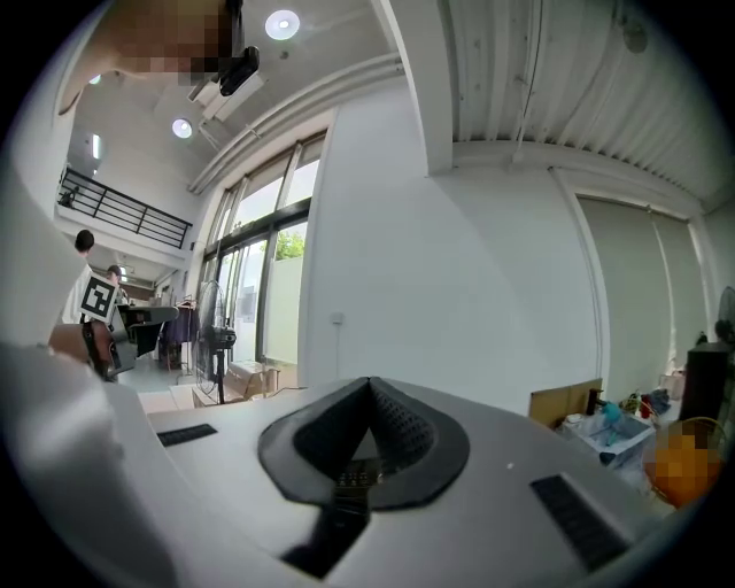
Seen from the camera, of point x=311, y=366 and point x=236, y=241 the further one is point x=236, y=241.
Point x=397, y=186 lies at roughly 1.34 m from the camera.
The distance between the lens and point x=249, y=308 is 2.18 m.
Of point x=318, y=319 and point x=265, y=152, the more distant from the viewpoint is point x=265, y=152.
